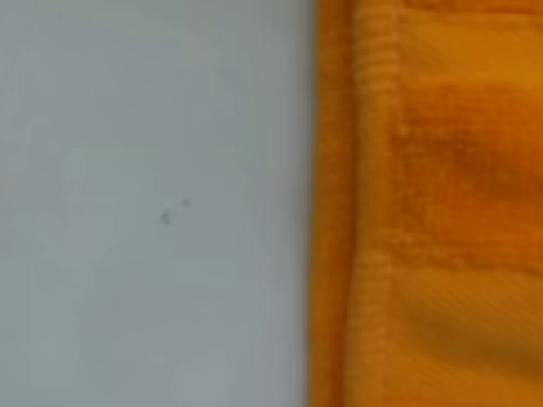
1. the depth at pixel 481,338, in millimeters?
It's about 139 millimeters away.
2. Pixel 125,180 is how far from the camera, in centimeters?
It's 13.6 centimeters away.
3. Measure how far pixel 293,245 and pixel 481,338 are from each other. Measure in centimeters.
Roughly 3.8 centimeters in a straight line.
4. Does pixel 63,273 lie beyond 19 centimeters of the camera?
no
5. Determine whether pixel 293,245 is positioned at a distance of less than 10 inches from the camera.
yes
